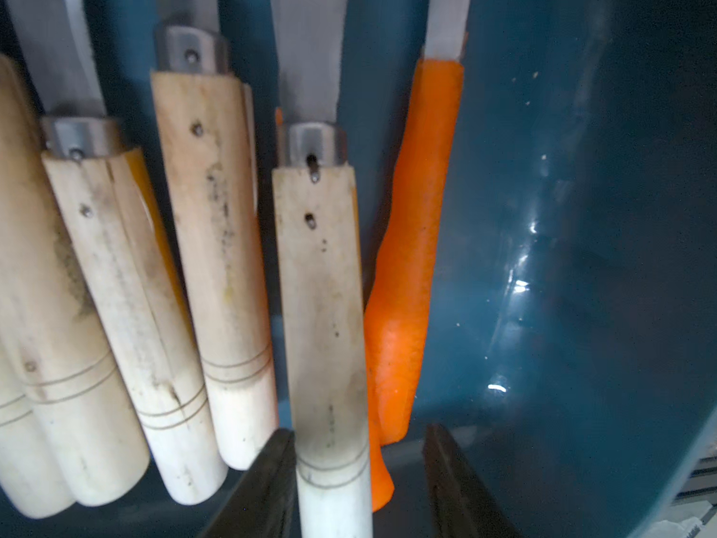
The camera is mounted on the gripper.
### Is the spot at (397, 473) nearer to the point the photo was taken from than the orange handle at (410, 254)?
Nope.

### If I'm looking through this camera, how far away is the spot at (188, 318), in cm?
11 cm.

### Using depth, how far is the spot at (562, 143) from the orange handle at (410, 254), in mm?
69 mm.

